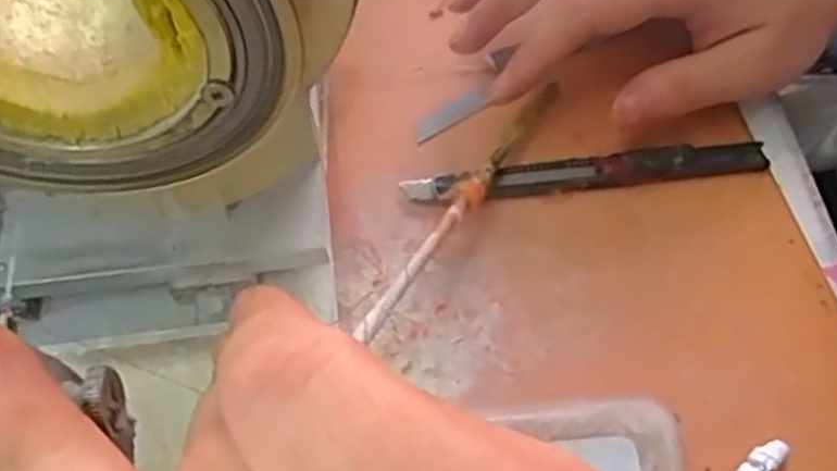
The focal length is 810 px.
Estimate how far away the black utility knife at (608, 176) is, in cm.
30.9
